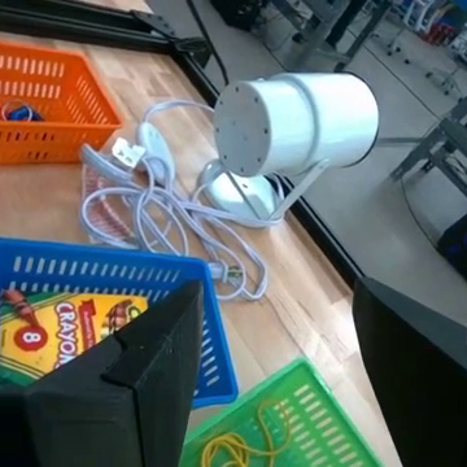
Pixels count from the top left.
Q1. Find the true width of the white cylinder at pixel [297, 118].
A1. 9.4 cm

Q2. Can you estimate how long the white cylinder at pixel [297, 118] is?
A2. 17.1 cm

